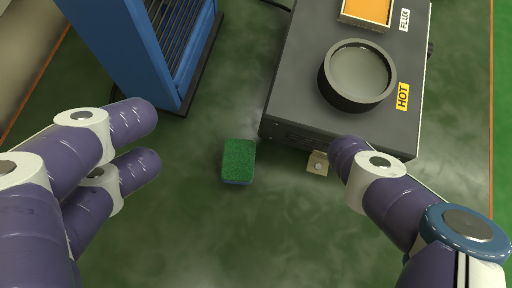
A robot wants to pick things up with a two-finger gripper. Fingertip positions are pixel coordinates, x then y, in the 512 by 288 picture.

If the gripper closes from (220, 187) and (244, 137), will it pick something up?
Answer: No

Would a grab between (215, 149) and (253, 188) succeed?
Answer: Yes

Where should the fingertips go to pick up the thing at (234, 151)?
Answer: [[214, 161], [261, 165]]

